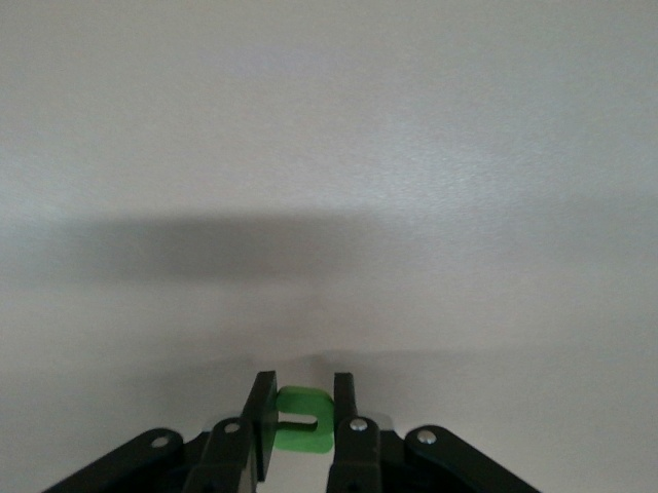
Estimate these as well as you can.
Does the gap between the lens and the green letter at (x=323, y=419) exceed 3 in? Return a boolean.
True
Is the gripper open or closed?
Closed on an object
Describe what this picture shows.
A black two-fingered gripper holds a small green piece shaped like a rounded letter, in front of a plain, pale grey surface with soft shadows.
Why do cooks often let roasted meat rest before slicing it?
Resting helps the meat hold on to more of its juices when it is cut.
